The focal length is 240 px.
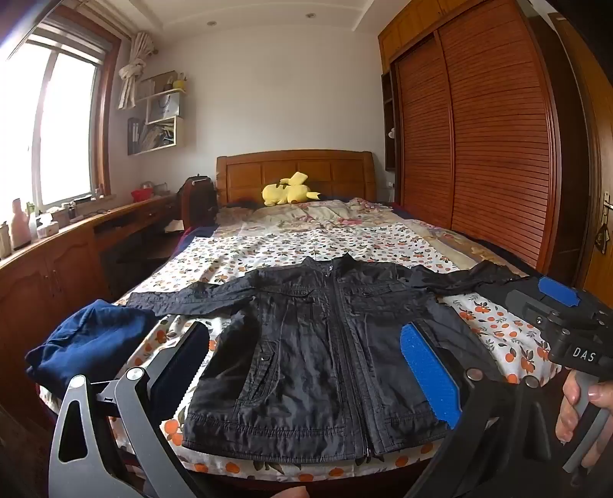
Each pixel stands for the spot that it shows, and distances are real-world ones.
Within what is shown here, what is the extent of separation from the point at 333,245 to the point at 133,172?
2104 mm

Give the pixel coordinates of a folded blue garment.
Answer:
(91, 345)

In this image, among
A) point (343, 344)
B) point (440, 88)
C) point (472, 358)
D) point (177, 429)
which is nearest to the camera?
point (177, 429)

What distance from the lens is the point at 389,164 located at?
7.114 ft

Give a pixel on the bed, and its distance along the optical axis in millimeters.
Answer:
(307, 241), 1174 millimeters

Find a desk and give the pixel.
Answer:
(58,259)

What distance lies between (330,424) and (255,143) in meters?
2.27

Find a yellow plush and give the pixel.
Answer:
(289, 190)

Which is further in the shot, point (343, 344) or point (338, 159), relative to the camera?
point (338, 159)

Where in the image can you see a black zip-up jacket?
(318, 345)

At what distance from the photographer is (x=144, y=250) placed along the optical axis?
1.35m

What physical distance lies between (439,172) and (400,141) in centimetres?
60.4

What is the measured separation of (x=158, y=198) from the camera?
5.563 ft

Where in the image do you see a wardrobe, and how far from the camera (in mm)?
[478,135], 851 mm

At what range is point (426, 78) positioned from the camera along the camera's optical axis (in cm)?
113.0

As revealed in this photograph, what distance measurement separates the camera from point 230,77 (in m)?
1.75

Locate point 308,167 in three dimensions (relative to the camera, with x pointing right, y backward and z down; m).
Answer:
(0.028, -2.076, -0.843)

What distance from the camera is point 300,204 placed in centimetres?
189.2

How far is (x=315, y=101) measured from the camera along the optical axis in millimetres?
1948

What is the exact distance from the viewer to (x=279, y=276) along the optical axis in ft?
2.48

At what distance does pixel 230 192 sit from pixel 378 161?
1.50m

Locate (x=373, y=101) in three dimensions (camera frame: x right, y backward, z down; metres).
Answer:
(0.710, -1.985, -1.623)

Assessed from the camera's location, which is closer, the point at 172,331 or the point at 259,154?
the point at 172,331
